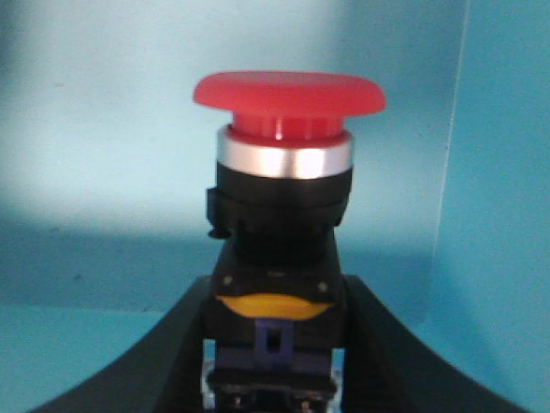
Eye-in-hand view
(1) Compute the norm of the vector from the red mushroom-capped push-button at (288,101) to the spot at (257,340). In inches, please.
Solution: About 2.0 inches.
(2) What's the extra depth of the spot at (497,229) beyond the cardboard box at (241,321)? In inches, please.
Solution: I don't see any cardboard box in this image.
